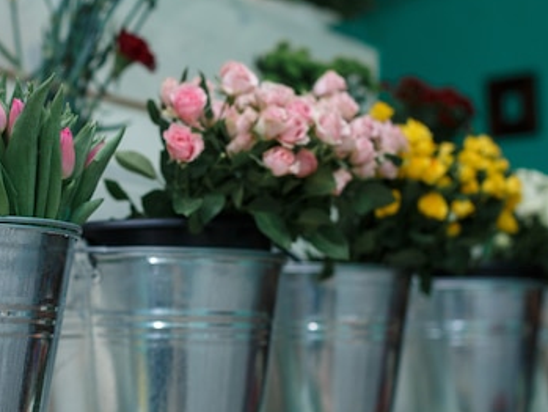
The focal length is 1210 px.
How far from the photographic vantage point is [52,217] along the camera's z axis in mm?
905

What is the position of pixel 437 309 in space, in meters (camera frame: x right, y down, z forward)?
(0.22, 0.14, 1.64)

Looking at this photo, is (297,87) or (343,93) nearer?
(343,93)

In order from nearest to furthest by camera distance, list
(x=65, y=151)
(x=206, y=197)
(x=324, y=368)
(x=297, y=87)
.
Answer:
(x=65, y=151), (x=206, y=197), (x=324, y=368), (x=297, y=87)

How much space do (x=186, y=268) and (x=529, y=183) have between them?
1006 mm

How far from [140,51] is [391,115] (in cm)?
34

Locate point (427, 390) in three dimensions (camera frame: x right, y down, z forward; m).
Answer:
(0.21, 0.25, 1.66)

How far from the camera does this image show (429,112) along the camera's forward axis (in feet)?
5.38

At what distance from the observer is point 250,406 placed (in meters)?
1.13

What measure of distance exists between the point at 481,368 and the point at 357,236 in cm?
37

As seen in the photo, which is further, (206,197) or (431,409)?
(431,409)

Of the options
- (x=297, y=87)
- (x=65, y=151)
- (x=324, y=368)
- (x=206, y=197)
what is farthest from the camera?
(x=297, y=87)

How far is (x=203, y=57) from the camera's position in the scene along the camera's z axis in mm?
1733

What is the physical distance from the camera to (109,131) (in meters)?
1.47

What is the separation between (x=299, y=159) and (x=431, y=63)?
2.71 metres

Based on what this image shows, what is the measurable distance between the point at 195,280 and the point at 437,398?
0.65 metres

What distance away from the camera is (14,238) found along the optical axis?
86cm

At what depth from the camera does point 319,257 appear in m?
1.38

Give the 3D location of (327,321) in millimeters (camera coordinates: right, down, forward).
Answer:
(59, 128, 1343)

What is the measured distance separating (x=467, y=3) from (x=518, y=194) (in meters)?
2.25

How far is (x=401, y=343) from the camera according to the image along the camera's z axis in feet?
4.64

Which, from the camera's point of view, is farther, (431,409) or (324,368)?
(431,409)

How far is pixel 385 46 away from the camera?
12.9 feet
